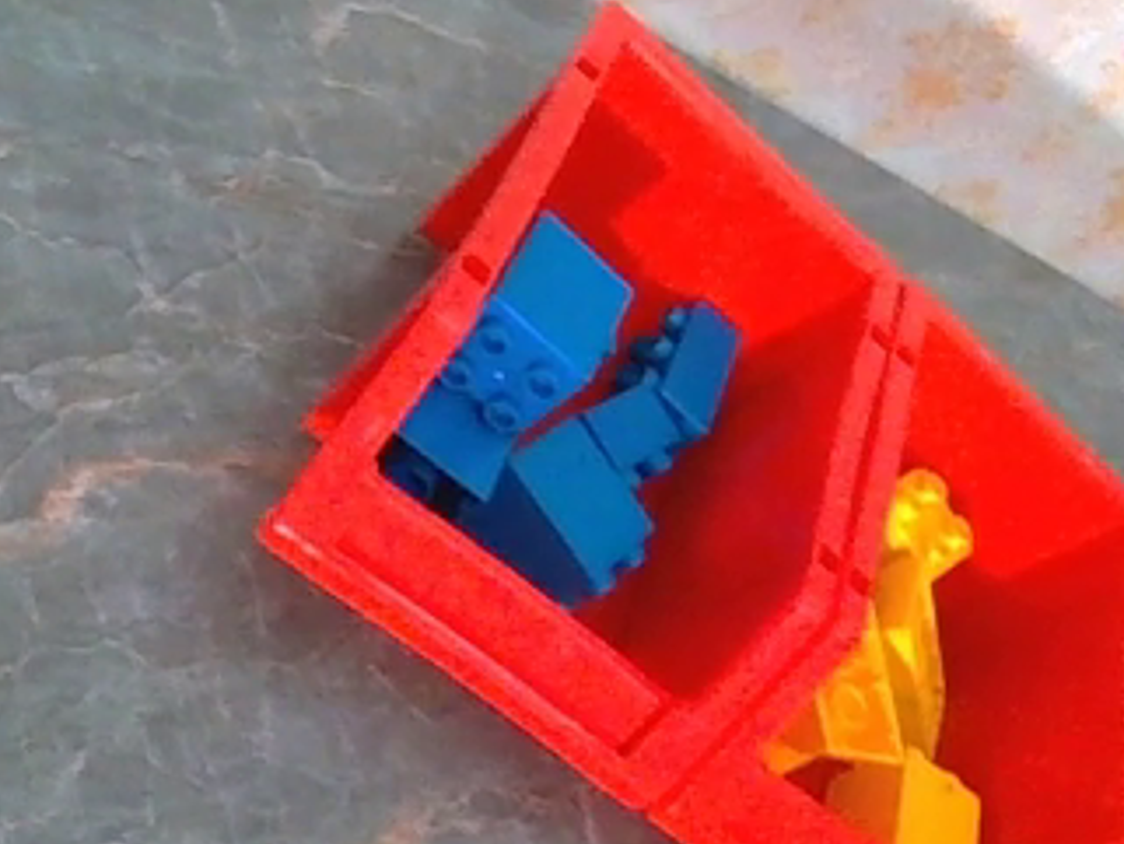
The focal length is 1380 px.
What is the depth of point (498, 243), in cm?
31.2
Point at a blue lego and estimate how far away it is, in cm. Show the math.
Location: (540, 341)
Edge pixels: (447, 478), (593, 255)
Size in pixels = sqrt((593 - 447)**2 + (478 - 255)**2) = 267 px
Physical size ~ 6.8 cm
Depth = focal length * physical size / size in pixels = 1380 * 6.8 / 267 = 35.1 cm
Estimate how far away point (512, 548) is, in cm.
36.0
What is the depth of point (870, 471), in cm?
35.8
